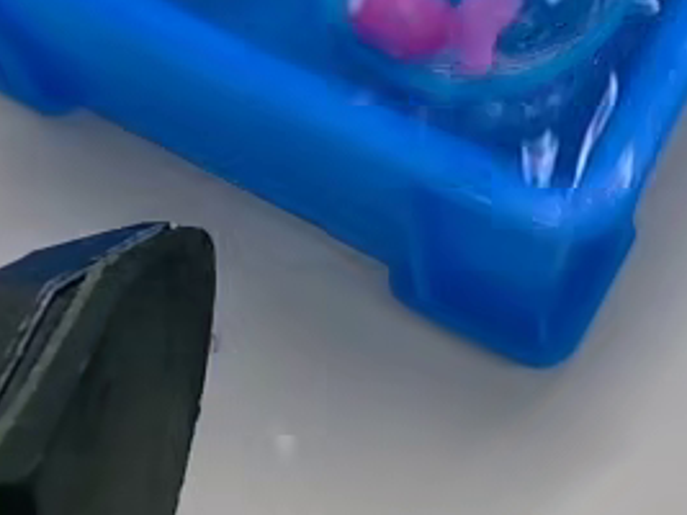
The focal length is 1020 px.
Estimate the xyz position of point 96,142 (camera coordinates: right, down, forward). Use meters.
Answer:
(-0.062, -0.029, 0.271)

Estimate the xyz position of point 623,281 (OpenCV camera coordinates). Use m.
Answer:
(0.065, 0.006, 0.231)

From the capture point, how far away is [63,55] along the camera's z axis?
0.245 meters

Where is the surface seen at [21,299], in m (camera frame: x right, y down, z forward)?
(-0.022, 0.003, 0.073)

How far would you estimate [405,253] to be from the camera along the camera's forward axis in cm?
21.9

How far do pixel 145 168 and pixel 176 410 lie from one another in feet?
0.598

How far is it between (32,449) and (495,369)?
176 millimetres

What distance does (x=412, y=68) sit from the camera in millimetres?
243

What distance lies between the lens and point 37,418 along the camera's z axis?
0.207 ft

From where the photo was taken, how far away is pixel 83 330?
0.230 feet

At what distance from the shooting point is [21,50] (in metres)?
0.259

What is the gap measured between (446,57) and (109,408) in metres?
0.185

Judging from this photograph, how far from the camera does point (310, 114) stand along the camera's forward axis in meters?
0.184

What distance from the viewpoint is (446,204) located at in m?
0.188

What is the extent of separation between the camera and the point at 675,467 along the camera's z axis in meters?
0.212

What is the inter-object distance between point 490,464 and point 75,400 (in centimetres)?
16.6
